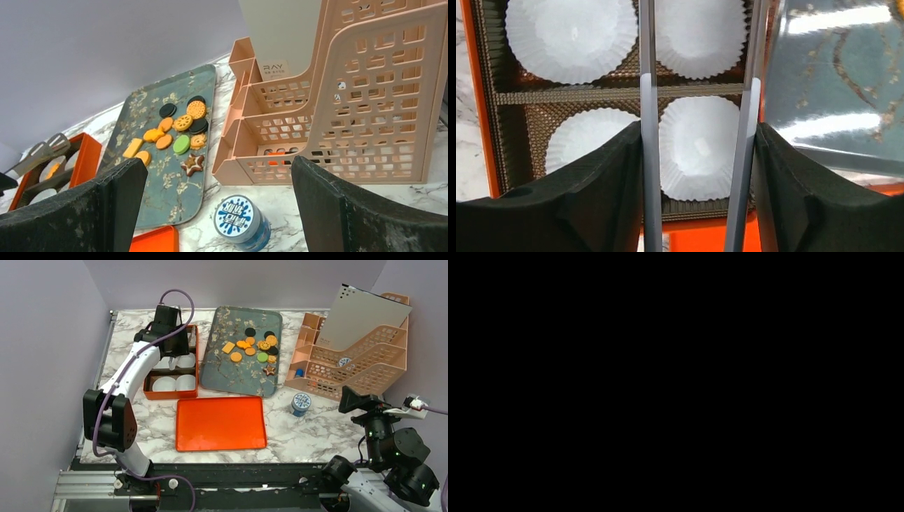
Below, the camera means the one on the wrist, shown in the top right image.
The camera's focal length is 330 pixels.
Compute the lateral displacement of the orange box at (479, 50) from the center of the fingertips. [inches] Roughly 6.1 inches left for the orange box at (479, 50).
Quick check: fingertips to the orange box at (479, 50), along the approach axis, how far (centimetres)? 8.3 centimetres ahead.
